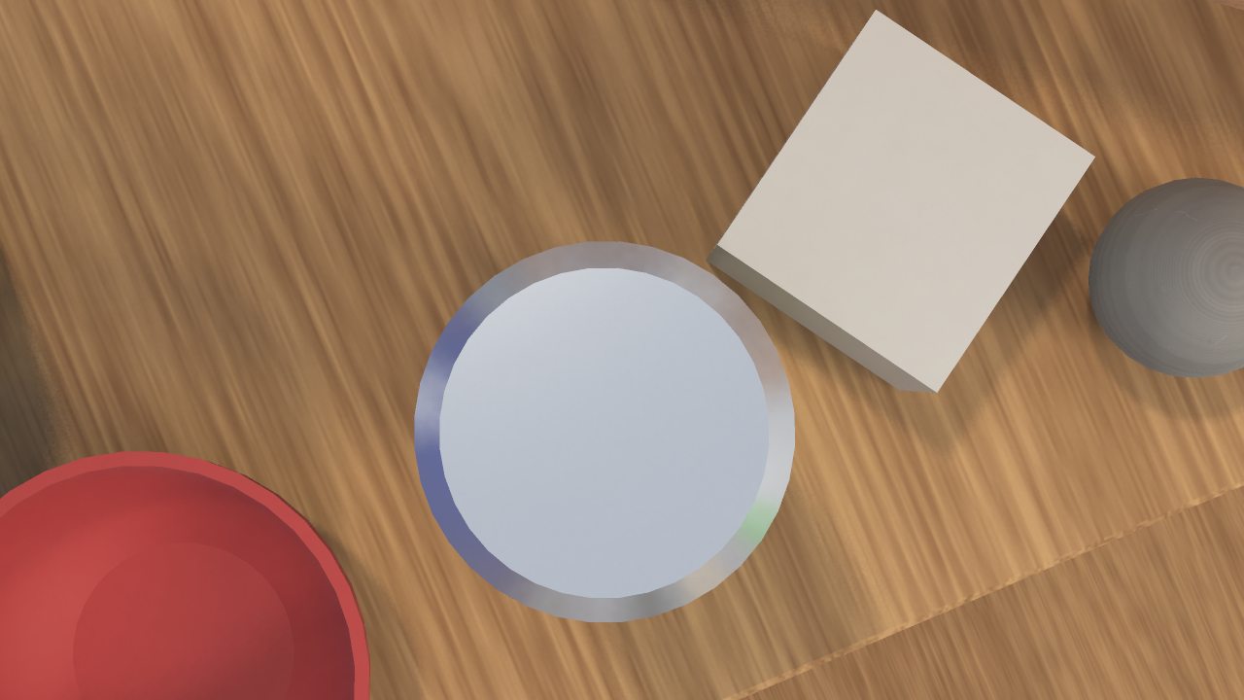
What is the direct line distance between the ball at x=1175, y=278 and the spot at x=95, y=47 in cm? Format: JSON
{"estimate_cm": 24.3}
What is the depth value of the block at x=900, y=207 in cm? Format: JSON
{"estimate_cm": 29.0}
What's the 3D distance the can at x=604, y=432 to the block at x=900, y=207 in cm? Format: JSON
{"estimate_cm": 11.8}
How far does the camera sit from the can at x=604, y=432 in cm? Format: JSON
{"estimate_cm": 19.5}
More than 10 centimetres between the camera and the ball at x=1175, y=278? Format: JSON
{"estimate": true}
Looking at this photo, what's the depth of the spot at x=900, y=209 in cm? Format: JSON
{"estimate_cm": 29.0}
